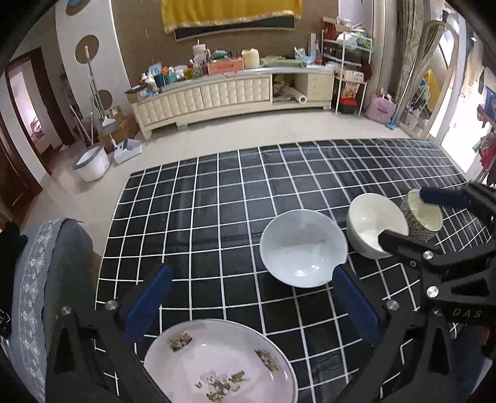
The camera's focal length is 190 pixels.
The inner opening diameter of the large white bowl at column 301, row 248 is 10.1 cm.
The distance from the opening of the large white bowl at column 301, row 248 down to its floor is 4.0 cm.
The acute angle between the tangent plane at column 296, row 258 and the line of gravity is 73°.
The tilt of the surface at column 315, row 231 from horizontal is 55°.
